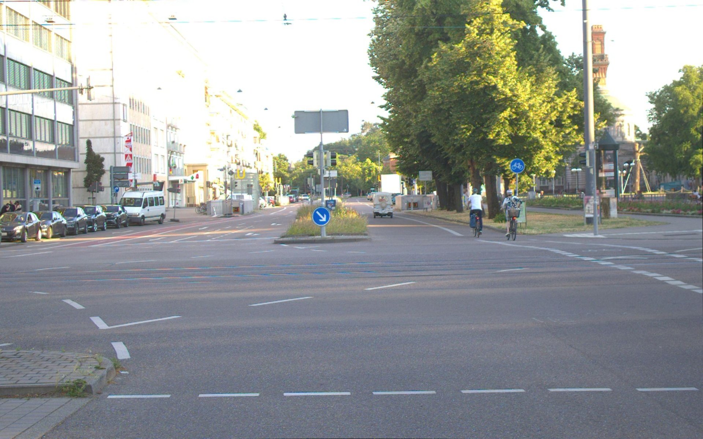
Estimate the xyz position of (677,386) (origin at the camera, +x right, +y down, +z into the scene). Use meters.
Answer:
(2.72, 1.41, 10.39)

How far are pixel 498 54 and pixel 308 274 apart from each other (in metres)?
36.1

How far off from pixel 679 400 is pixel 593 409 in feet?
2.63

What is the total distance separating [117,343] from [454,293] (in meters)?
6.83

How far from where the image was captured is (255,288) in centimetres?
2052

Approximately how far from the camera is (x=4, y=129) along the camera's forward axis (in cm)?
7753

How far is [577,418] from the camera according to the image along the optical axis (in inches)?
352

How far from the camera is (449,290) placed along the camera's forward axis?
19.5m

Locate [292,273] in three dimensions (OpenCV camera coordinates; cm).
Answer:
(-109, 113, 2422)

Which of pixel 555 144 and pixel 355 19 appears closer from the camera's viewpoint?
pixel 355 19

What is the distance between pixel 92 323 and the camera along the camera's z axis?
15688 mm

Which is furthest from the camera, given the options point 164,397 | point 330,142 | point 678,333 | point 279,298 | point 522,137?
point 522,137

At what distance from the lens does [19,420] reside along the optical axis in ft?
29.0

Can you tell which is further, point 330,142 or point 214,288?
point 330,142

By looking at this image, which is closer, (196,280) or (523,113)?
(196,280)

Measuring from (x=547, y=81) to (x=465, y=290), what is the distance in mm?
42205

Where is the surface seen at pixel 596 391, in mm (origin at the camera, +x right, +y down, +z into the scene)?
(1979, 1410, 10045)

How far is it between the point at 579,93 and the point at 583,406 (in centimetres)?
5233

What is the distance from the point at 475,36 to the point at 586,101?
9277 mm

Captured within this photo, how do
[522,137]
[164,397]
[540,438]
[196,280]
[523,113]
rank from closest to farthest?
[540,438]
[164,397]
[196,280]
[523,113]
[522,137]

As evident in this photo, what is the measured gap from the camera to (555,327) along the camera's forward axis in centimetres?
1483

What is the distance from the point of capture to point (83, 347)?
1334 cm

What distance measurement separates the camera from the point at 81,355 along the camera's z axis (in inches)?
464
